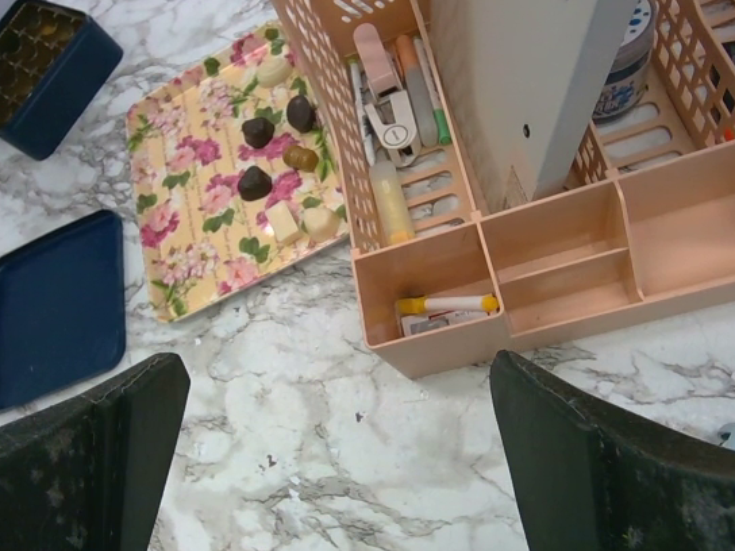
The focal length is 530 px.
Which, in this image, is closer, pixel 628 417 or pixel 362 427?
pixel 628 417

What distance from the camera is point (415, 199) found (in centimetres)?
44.6

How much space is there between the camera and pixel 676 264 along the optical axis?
340 millimetres

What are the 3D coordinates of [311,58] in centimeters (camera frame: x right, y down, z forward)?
(-4.2, -16.0, 39.6)

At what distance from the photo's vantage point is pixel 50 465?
0.269ft

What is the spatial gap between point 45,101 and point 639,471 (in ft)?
2.41

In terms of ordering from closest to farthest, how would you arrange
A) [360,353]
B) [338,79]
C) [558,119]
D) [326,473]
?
1. [558,119]
2. [326,473]
3. [360,353]
4. [338,79]

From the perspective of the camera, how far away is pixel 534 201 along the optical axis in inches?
12.54

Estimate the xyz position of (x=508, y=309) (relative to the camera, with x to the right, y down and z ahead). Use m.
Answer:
(0.098, 0.024, 0.371)

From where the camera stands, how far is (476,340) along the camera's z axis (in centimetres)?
33.1

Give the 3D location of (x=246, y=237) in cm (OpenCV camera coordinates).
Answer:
(-11.2, -3.5, 49.1)

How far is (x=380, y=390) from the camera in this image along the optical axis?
39.6cm

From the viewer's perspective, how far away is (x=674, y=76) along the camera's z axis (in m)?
0.39

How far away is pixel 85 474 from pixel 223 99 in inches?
21.40

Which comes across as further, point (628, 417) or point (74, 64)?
point (74, 64)

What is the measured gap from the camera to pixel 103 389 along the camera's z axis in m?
0.11

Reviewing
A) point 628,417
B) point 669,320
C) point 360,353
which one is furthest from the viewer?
point 360,353

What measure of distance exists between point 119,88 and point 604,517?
727 millimetres

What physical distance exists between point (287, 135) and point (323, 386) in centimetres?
25.4

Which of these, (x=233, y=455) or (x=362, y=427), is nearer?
(x=362, y=427)

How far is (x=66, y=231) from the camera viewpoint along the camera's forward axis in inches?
22.92

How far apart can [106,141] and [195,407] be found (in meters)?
0.37

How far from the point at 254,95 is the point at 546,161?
369 millimetres
